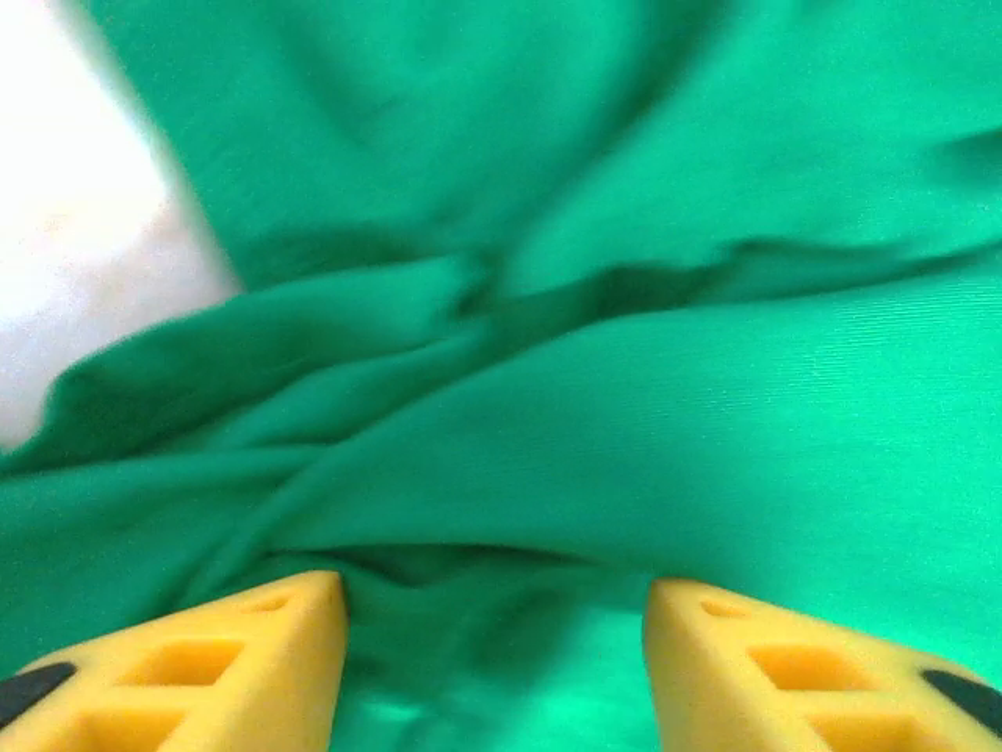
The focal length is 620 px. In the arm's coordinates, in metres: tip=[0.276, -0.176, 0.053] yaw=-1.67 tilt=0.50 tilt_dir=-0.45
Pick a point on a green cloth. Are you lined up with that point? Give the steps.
Green cloth: pixel (606, 191)
Where the gripper would land: (493, 601)
Offset right in the image ≈ 0.023 m
Offset up in the image ≈ 0.069 m
Image right, in the arm's axes = (cos(yaw), sin(yaw)) = (cos(-1.67), sin(-1.67)) = (-0.099, -0.995)
Image up, in the arm's axes = (-sin(yaw), cos(yaw)) = (0.995, -0.099)
Move = offset right × image right + offset up × image up = 0.023 × (-0.099, -0.995) + 0.069 × (0.995, -0.099) = (0.066, -0.030) m
Goal = tip + move = (0.276, -0.176) + (0.066, -0.030) = (0.342, -0.206) m
Distance to move = √(0.066² + (-0.030)²) = 0.072 m
Lined up (within 0.02 m)? 0.072 ≥ 0.02, so no
